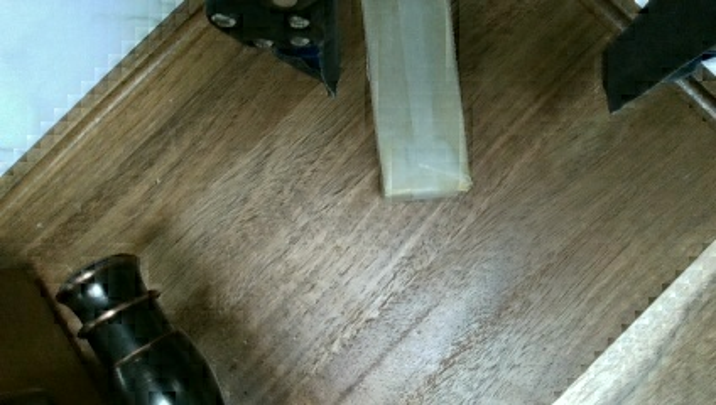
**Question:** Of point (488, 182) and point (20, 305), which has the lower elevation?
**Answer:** It's point (488, 182).

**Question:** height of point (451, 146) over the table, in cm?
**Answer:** Its height is 3.2 cm.

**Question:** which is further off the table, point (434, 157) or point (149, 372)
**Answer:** Point (149, 372) is higher.

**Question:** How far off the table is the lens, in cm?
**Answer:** It's 21.6 cm up.

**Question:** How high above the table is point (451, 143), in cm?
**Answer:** It's 3.2 cm up.

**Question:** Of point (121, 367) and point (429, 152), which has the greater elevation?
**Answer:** Point (121, 367) is higher.

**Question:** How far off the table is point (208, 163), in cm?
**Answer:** It's 0.0 cm up.

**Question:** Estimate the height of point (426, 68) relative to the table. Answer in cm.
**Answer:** Its height is 3.2 cm.

